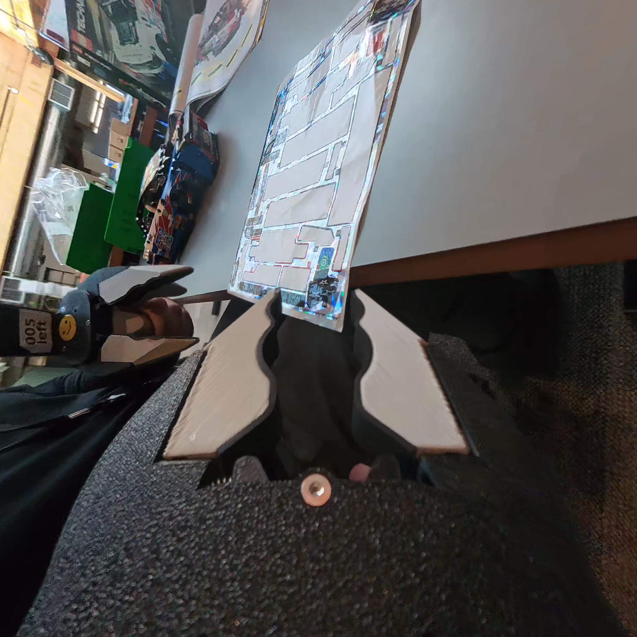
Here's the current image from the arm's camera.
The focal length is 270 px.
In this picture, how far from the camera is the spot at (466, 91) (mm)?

106mm.

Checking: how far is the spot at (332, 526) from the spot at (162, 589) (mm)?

27mm.

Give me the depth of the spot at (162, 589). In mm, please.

40mm.

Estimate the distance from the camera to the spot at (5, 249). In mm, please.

4367mm.

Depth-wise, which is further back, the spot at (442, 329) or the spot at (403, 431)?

The spot at (442, 329).

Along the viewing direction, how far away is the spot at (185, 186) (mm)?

370mm.

